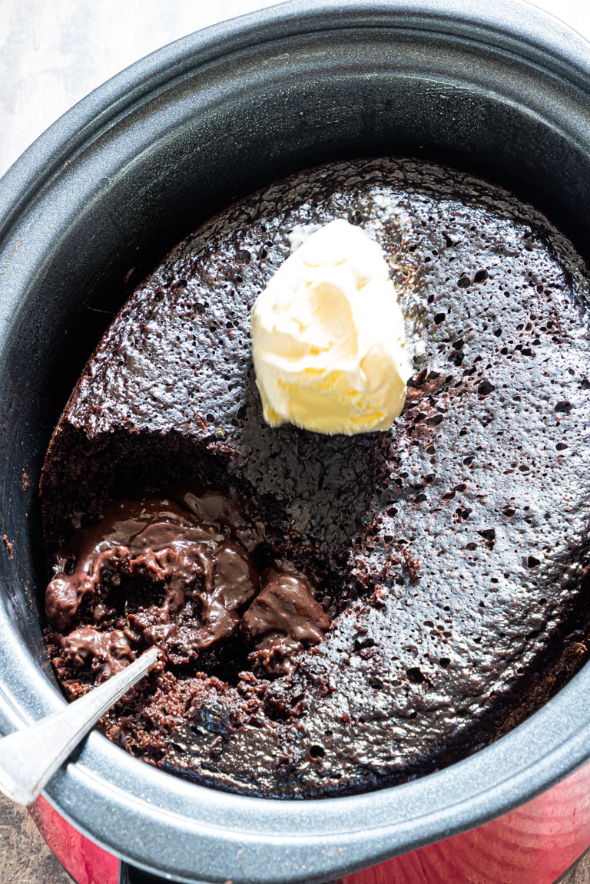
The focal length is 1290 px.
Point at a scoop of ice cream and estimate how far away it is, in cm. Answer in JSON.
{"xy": [332, 336], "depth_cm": 42.2}
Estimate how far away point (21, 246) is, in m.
0.441
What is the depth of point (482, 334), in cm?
44.0
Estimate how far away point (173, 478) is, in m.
0.475
